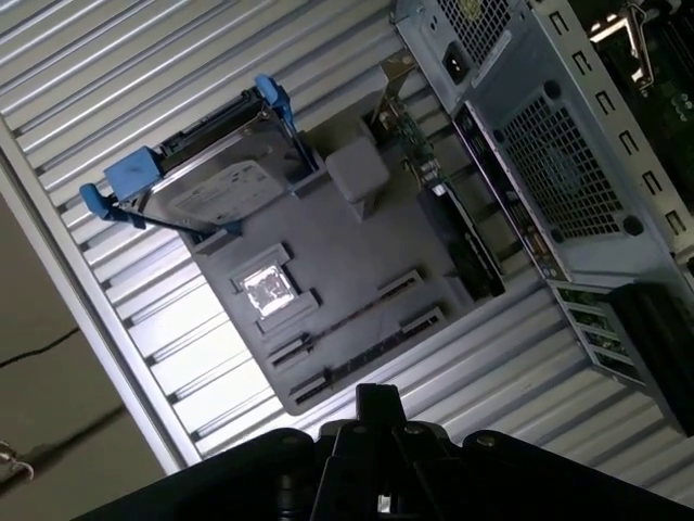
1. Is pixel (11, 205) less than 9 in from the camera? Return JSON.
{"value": false}
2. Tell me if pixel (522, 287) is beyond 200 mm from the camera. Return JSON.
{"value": true}
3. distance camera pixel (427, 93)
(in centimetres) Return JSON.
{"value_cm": 37.3}
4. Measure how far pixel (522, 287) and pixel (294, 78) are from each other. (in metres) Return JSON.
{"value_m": 0.270}
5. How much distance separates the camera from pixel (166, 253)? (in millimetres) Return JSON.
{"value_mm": 381}
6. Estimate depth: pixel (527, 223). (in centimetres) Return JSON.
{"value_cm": 33.1}
